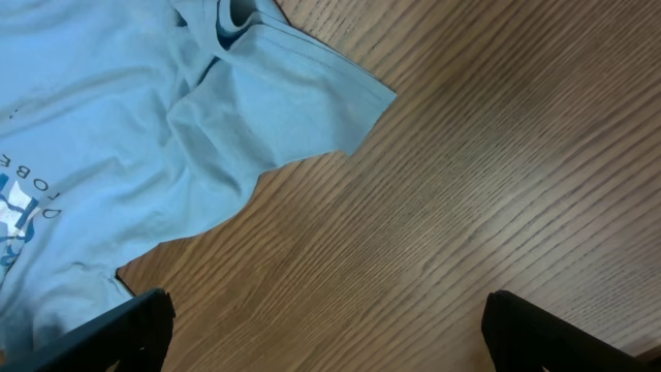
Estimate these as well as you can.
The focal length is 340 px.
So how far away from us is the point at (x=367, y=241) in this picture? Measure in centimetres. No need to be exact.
28 centimetres.

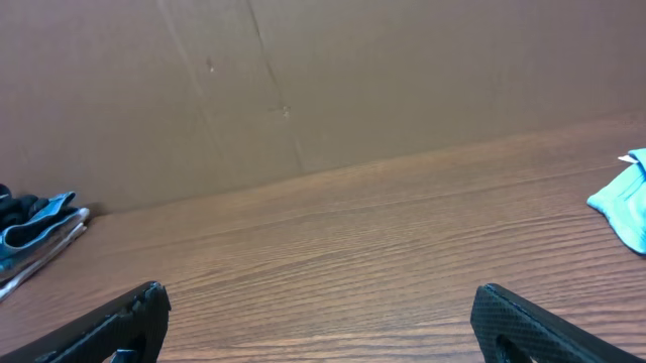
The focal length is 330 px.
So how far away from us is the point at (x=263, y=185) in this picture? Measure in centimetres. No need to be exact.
66 centimetres.

